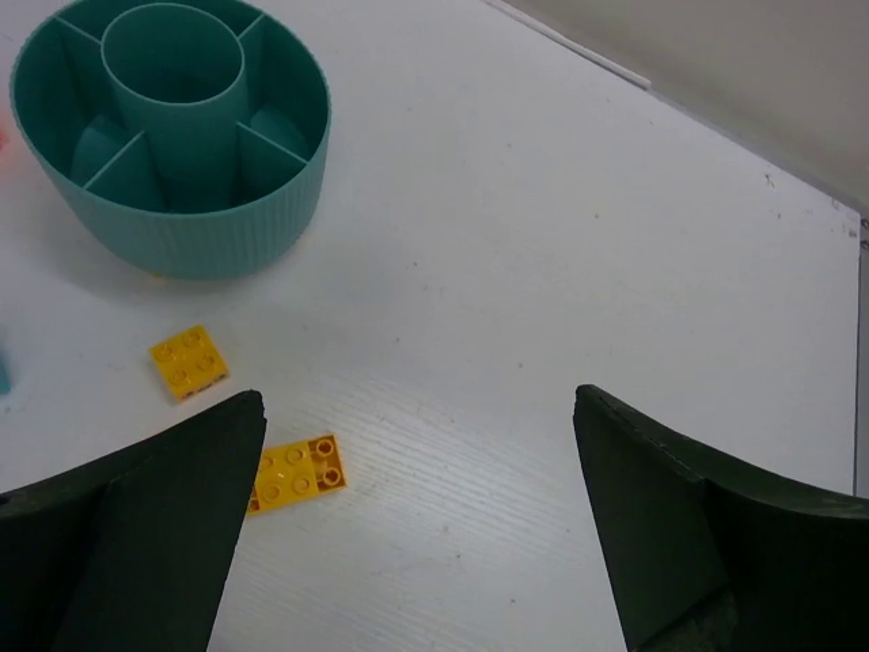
<question>would moving the yellow lego seen at (188, 360) left put more distance between it and the gripper? Write 1 for yes and 0 for no.</question>
<answer>1</answer>
<question>Is the claw currently positioned right of the round teal dish seen at (177, 118)? Write 1 for yes and 0 for no.</question>
<answer>1</answer>
<question>Does a forward translation of 7 cm carry the gripper's fingertips past the point level with the round teal dish seen at (177, 118)? Write 1 for yes and 0 for no.</question>
<answer>0</answer>
<question>With a forward move of 20 cm, do the fingertips end up short of where they'd be level with the yellow lego seen at (188, 360)? Write 1 for yes and 0 for no.</question>
<answer>0</answer>
